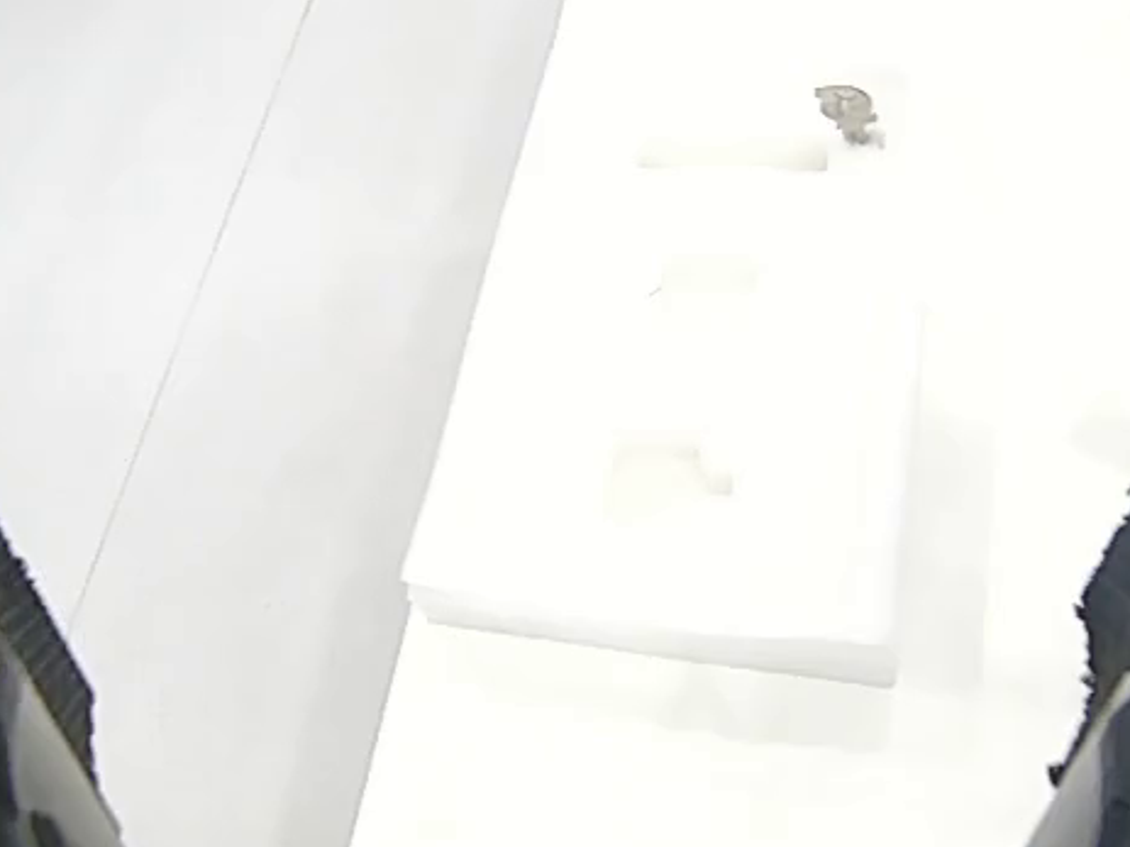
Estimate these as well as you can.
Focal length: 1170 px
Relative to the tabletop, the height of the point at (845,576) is 3 cm.
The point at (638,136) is 3 cm above the tabletop.
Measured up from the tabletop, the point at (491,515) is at 3 cm.
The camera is 46 cm above the tabletop.
